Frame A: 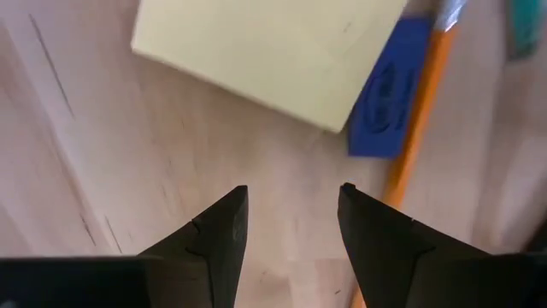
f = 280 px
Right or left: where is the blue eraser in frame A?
Right
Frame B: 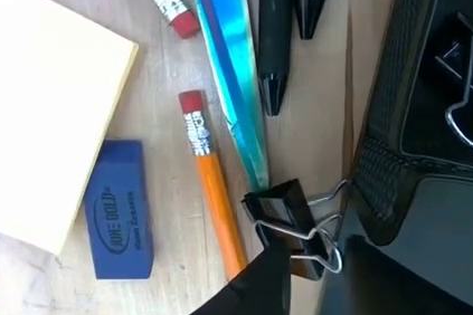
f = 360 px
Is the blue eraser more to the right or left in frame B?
Left
